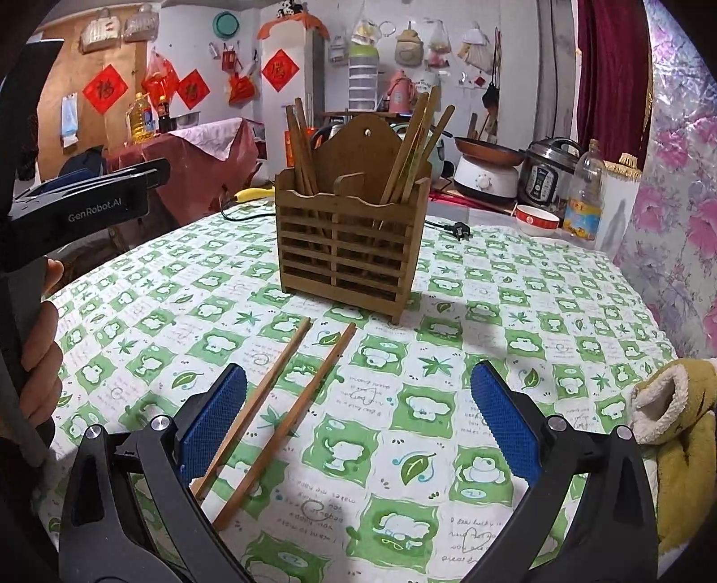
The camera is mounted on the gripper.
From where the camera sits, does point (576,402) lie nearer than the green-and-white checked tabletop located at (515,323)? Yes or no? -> Yes
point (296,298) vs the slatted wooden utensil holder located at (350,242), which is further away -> point (296,298)
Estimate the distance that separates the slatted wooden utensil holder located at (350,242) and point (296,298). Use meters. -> 0.096
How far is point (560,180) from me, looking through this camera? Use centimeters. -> 64.2
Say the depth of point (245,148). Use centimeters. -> 172.0
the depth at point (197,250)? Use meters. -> 0.408
